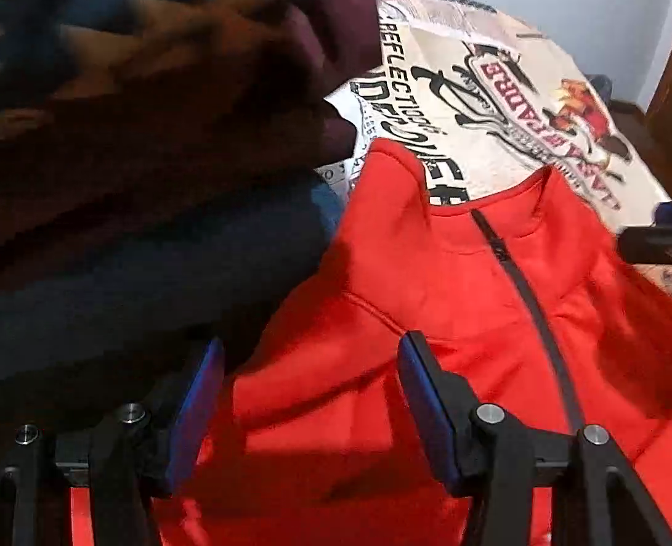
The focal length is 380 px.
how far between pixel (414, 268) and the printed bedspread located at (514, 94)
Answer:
38.8 cm or so.
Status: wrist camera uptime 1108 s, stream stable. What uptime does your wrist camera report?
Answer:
1108 s
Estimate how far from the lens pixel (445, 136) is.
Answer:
Somewhere near 29.7 cm.
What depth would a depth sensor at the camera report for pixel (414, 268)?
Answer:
Looks like 13.9 cm.
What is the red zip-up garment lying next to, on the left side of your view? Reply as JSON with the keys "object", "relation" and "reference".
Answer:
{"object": "red zip-up garment", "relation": "next to", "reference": "pile of dark folded fabric"}
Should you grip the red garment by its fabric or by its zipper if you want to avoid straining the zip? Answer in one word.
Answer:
Fabric
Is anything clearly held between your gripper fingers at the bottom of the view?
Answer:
No object is clearly gripped, though your fingers are right over the red fabric and may be touching it.
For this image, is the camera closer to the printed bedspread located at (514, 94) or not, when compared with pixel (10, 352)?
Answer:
no
